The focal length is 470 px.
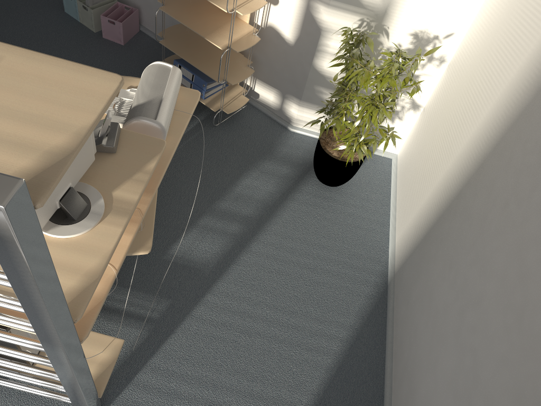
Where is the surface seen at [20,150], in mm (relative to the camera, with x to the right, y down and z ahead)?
(-560, -116, 1048)

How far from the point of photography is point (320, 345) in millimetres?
2468

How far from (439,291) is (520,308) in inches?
24.8

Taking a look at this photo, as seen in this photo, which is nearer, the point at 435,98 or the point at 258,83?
the point at 435,98

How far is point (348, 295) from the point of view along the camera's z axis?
269 centimetres

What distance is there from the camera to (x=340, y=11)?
2740mm

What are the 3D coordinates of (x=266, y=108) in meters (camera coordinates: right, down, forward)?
(-0.03, -0.71, 3.52)

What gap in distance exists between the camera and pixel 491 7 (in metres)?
2.42

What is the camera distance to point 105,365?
208cm

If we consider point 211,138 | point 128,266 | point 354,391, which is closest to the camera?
point 354,391

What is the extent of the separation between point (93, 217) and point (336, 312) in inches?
58.6

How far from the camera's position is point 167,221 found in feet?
9.09

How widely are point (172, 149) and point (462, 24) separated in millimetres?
1797

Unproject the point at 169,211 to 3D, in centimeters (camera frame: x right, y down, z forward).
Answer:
(-61, 5, 282)

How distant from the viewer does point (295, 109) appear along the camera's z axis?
3.35 meters

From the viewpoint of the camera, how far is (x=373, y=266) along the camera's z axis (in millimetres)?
2845

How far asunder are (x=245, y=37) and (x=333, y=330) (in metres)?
1.87

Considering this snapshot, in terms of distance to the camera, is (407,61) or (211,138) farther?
(211,138)

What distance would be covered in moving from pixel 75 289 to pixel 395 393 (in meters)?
1.62

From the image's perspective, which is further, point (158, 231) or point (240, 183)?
point (240, 183)

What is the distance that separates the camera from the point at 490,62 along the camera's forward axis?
2240 millimetres

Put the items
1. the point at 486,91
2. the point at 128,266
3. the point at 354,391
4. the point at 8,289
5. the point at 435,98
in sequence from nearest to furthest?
the point at 8,289, the point at 486,91, the point at 354,391, the point at 128,266, the point at 435,98

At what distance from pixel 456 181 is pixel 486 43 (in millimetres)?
729
